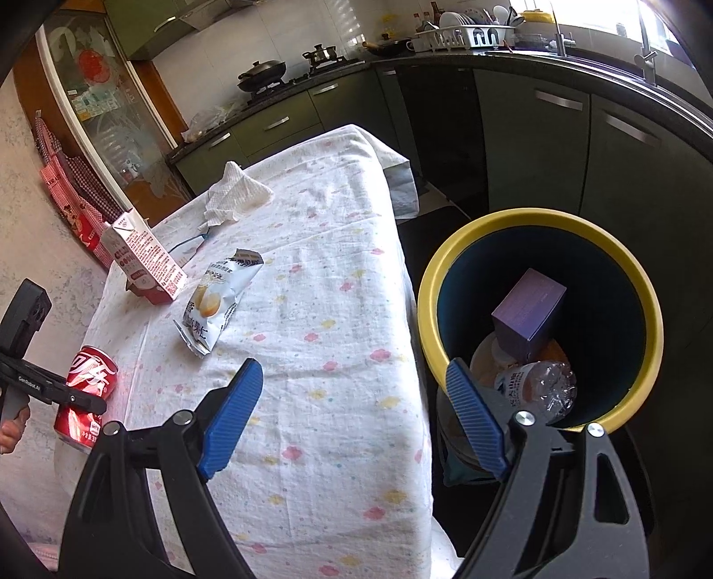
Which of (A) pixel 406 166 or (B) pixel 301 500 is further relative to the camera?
(A) pixel 406 166

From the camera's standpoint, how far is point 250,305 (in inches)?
8.45

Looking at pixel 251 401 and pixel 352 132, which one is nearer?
pixel 251 401

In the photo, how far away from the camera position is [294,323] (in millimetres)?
186

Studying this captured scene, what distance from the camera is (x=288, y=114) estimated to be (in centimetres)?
123.4

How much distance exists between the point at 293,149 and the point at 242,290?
0.28 meters

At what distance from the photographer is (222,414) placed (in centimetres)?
7.3

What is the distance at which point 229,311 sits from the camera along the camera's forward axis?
0.21 meters

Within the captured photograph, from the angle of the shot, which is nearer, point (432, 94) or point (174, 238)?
point (174, 238)

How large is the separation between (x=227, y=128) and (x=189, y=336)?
1483 millimetres

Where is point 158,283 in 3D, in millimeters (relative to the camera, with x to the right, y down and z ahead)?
(-213, -9, 248)

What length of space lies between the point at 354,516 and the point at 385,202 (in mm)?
251

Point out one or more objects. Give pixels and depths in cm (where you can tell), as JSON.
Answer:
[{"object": "yellow-rimmed bin", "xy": [645, 321]}, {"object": "purple box", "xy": [530, 312], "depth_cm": 23.5}, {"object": "crushed bottle", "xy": [538, 388], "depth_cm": 21.0}, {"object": "bench", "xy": [312, 267], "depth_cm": 21.7}, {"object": "snack bag", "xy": [214, 303], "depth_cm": 19.4}, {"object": "milk carton", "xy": [147, 263], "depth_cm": 23.3}]

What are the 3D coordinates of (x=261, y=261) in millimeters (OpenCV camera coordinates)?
(-73, -25, 214)

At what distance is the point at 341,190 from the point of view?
0.28m

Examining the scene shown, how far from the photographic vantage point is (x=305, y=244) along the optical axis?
24.0cm

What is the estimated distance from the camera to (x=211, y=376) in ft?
0.59

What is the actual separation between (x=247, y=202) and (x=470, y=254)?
0.924 ft
